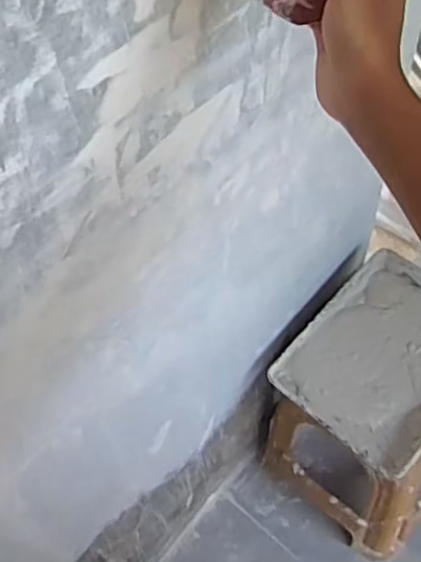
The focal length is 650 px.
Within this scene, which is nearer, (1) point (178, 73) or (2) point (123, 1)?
(2) point (123, 1)

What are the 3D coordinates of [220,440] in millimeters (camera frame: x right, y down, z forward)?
(20, 310, 1319)

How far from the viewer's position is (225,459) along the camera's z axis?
1.387 meters

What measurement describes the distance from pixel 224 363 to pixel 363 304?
304 mm

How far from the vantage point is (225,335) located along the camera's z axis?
101.6cm

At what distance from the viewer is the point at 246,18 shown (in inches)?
23.03

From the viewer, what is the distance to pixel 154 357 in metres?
0.847

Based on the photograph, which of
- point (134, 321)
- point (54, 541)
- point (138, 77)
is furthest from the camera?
point (54, 541)

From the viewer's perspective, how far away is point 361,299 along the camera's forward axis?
4.013 feet

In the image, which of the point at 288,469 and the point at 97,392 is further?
the point at 288,469

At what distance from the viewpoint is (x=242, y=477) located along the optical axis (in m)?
1.555

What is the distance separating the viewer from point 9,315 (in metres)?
0.566

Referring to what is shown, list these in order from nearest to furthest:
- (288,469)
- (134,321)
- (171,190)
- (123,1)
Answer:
1. (123,1)
2. (171,190)
3. (134,321)
4. (288,469)

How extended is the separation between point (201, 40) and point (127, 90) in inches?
3.48

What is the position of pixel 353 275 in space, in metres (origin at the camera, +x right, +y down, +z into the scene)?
(0.272, -0.013, 1.245)

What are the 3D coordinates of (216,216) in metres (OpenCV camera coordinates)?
(0.007, -0.076, 0.758)

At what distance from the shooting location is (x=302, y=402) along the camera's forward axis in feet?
3.759

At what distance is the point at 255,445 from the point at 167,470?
1.432 ft

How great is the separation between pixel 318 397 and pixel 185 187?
0.601 metres

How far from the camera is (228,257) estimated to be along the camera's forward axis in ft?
2.773

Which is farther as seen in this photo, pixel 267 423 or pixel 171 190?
pixel 267 423

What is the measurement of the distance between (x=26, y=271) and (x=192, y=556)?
110.1cm

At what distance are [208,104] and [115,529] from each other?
776 millimetres
